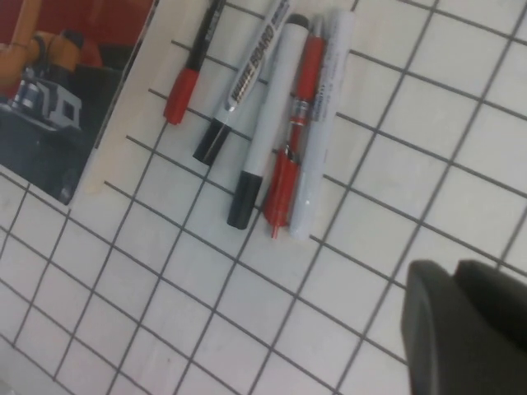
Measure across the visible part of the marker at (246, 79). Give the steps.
Physical size: about 1.3 cm
Edge pixels: (237, 74), (254, 84)
Size in pixels = sqrt((254 - 237)^2 + (84 - 74)^2) = 20 px
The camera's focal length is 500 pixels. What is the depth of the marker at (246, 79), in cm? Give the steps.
Distance = focal length * physical size / size in pixels = 500 * 1.3 / 20 = 32.5 cm
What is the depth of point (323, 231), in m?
0.327
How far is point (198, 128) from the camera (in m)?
0.365
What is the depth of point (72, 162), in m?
0.355
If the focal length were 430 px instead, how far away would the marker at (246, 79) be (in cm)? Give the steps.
Distance = focal length * physical size / size in pixels = 430 * 1.3 / 20 = 27.9 cm
